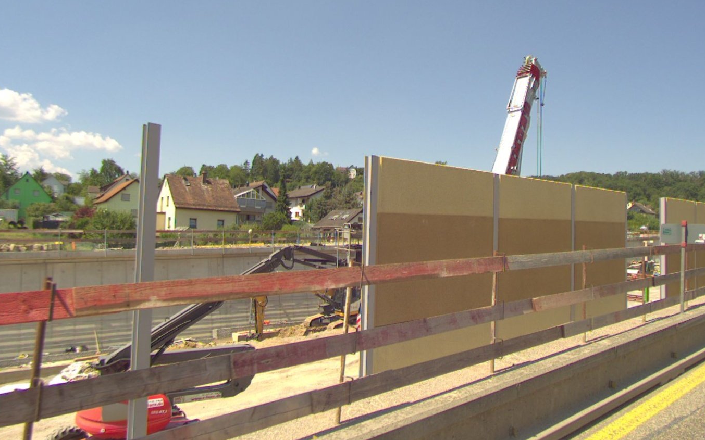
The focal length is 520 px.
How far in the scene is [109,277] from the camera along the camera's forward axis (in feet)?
91.8

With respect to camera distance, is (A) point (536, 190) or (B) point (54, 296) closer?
(A) point (536, 190)

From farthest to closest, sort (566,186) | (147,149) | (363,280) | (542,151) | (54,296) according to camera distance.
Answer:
(542,151)
(54,296)
(566,186)
(363,280)
(147,149)

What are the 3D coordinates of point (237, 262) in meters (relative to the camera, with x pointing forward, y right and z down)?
(33.38, -7.41, 2.66)

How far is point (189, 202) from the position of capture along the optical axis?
6655cm

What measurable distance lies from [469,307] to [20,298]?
2231 centimetres

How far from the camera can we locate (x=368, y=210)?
38.6 ft

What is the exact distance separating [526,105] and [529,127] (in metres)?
1.13

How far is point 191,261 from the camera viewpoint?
31.3 m

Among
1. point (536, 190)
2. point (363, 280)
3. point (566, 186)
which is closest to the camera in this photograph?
point (363, 280)

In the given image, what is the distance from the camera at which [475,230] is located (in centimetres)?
1417

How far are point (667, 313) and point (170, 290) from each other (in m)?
26.9

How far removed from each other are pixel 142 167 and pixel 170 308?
2338 cm

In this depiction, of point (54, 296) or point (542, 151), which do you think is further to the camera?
point (542, 151)

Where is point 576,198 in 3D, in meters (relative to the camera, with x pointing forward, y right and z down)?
(18.37, 7.94, -0.74)

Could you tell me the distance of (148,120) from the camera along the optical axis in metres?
8.05

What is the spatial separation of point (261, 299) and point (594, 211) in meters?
18.3

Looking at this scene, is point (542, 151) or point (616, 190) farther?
point (542, 151)

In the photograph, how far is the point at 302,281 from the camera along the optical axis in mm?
31456

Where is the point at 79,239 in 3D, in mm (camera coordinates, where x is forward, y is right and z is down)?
(26779, -14199, 985)

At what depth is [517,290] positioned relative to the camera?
15530mm

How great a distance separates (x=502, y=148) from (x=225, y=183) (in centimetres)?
5363

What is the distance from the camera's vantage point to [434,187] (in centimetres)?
1302
